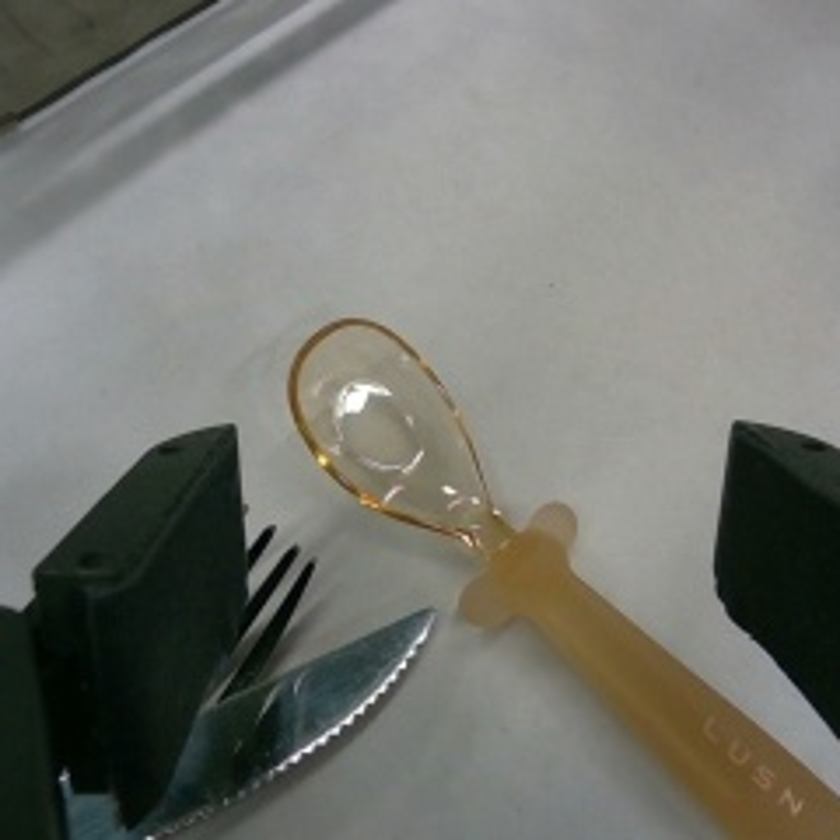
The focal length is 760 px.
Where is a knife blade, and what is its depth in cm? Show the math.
Location: (281, 719)
Endpoints: (236, 693), (282, 771)
Size in the image = √((282 - 236)² + (771 - 693)²) = 91 px
True size ≈ 1.4 cm
Depth = focal length · true size / size in the image = 760 · 1.4 / 91 = 11.7 cm
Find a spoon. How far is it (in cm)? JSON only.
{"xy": [379, 421], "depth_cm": 14.8}
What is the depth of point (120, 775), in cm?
6.9
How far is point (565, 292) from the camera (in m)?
0.164
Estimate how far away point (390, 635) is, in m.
0.131
